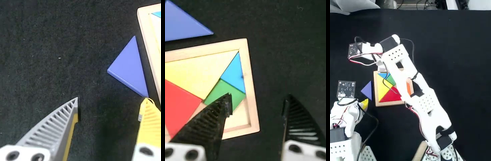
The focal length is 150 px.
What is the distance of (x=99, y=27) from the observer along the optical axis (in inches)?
6.78

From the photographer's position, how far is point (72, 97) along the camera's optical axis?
157 mm

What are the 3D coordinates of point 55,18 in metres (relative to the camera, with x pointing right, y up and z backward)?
(-0.030, 0.075, -0.187)

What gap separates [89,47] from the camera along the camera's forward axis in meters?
0.17

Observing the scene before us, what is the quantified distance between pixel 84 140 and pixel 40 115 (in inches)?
2.01

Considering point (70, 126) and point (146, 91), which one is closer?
point (70, 126)

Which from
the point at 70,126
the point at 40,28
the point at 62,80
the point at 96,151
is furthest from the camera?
the point at 40,28

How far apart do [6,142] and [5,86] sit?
5.9 centimetres

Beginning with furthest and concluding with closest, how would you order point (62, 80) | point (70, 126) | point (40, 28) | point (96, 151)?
point (40, 28) > point (62, 80) > point (96, 151) > point (70, 126)

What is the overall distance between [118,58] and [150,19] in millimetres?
54

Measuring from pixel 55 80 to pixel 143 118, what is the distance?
3.79 inches

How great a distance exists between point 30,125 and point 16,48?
92 millimetres

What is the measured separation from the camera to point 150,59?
0.484 ft

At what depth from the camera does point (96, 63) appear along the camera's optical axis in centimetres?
16.1

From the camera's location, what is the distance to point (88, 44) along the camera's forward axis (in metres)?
0.17

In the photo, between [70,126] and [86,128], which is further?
[86,128]

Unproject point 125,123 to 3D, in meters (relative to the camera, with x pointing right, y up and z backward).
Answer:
(0.041, -0.040, -0.140)

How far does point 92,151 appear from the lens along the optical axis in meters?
0.14

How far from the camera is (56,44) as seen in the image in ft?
0.58

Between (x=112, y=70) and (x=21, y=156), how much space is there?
4.26 inches

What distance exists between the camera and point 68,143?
0.10 m

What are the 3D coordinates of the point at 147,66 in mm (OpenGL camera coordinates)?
(67, 14, -150)
